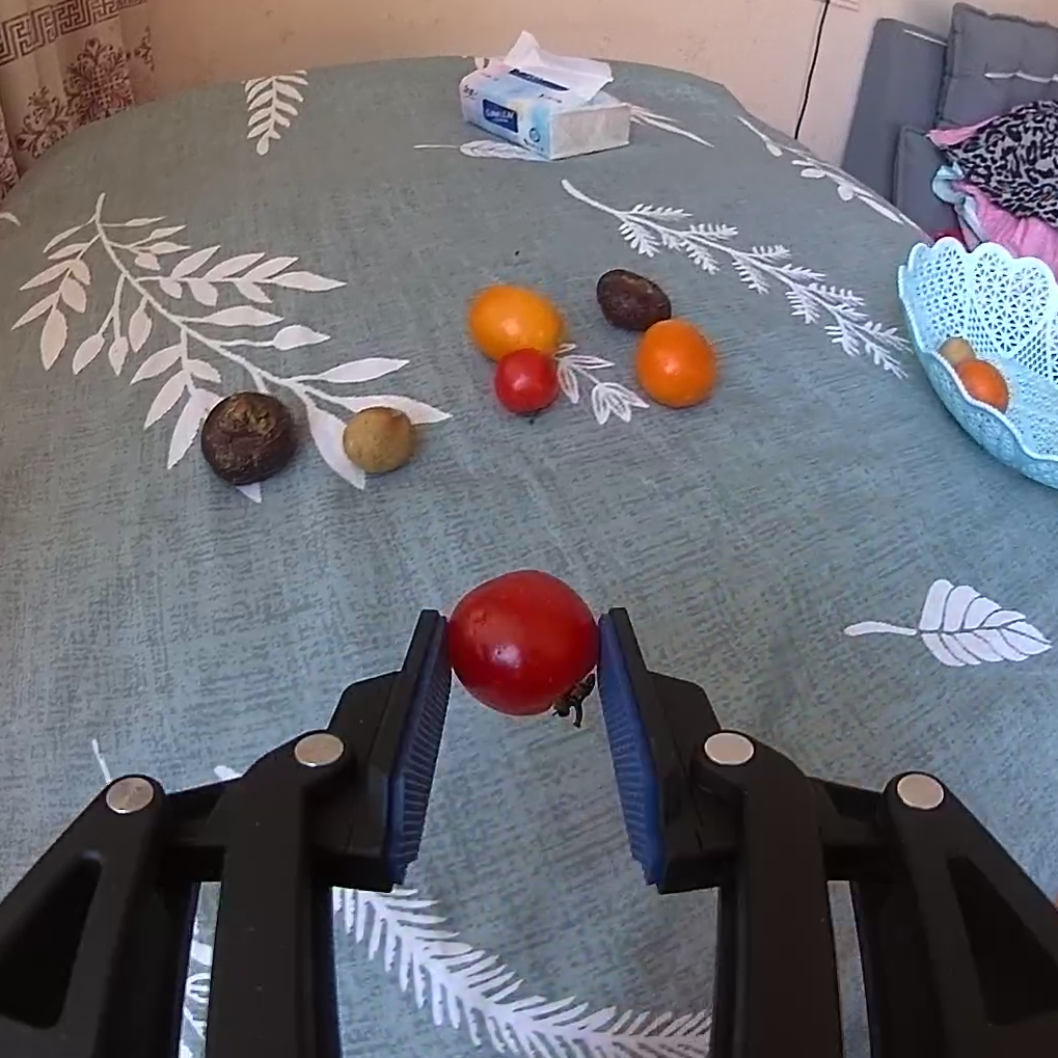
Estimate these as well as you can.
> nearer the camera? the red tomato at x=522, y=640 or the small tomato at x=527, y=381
red tomato
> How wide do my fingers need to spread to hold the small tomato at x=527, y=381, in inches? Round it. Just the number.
1
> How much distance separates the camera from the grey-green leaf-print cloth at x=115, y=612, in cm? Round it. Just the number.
20
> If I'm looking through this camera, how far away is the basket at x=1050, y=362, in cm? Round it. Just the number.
33
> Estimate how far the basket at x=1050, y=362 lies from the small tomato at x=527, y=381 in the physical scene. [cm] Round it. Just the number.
37
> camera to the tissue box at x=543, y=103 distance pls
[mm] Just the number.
446
